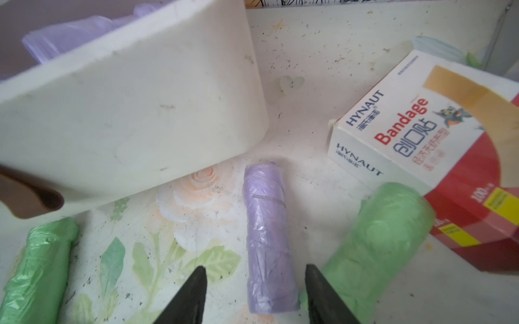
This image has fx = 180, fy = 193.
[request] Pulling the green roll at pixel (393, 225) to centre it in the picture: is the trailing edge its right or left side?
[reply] Right.
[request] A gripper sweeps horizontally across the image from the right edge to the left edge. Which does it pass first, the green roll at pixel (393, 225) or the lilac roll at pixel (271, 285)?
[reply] The green roll.
